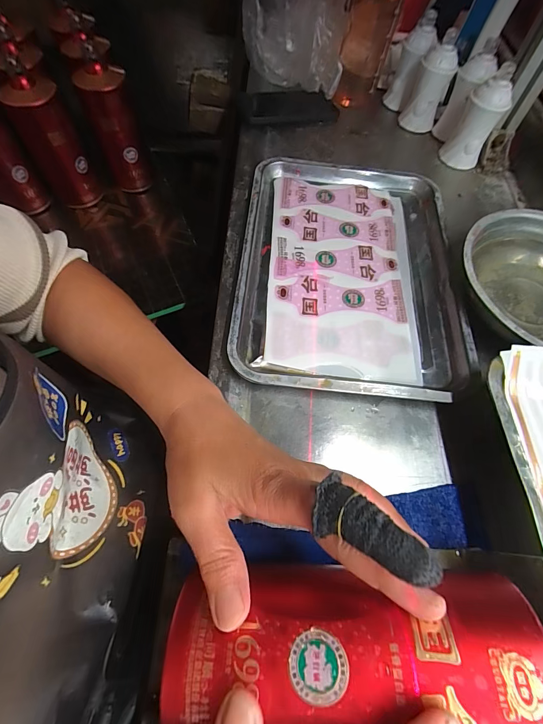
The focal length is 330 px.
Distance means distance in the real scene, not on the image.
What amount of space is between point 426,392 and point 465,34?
69.6 centimetres

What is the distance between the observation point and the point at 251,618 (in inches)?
6.40

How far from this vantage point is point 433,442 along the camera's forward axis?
32.4 cm

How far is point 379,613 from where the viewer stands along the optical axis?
16.0 cm

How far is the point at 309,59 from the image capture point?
0.538 metres

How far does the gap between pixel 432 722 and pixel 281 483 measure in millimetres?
105

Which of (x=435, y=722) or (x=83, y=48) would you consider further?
(x=83, y=48)

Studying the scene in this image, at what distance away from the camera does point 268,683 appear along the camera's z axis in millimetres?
147

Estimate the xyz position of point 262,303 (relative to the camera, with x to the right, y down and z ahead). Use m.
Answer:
(-0.010, -0.066, 0.375)

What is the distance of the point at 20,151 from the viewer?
55.2cm

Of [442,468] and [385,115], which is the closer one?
[442,468]

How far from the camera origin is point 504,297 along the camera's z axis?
39.7cm

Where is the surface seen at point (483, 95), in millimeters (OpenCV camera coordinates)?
(292, -367, 456)

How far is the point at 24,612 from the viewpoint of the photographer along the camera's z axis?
172 millimetres

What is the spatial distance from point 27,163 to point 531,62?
2.541ft

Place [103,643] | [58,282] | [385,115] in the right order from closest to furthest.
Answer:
1. [103,643]
2. [58,282]
3. [385,115]

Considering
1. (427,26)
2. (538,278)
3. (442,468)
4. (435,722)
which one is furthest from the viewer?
(427,26)

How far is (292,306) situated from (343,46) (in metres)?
0.479

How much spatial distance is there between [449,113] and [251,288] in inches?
18.18

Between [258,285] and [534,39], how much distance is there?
48.4cm

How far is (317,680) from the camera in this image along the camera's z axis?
0.145m

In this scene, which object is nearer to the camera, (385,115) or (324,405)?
(324,405)

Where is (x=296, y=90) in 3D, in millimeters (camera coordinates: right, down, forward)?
(45, -479, 584)
